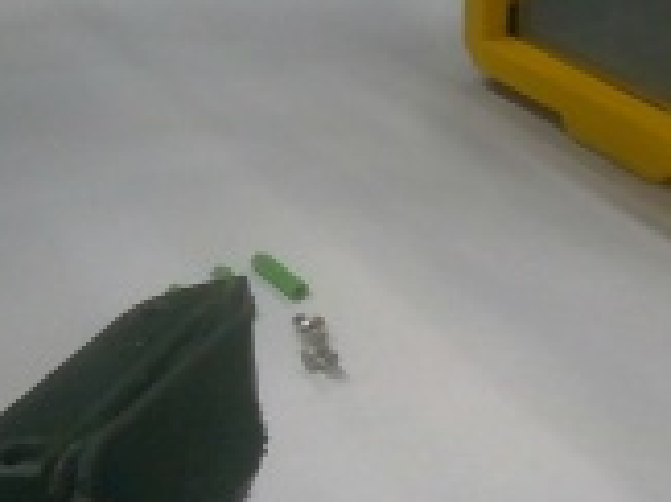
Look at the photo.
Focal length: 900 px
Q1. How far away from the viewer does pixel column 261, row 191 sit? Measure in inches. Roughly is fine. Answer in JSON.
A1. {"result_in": 14}

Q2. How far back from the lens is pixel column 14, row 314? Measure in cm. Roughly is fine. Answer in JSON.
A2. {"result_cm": 30}

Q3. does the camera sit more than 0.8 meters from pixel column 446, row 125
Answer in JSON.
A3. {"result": false}

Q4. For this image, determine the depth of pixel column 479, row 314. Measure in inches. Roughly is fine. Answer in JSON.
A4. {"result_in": 11}

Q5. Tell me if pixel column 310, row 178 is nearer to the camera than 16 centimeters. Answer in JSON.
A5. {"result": false}

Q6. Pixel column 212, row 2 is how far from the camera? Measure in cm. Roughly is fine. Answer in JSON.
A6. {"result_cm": 53}

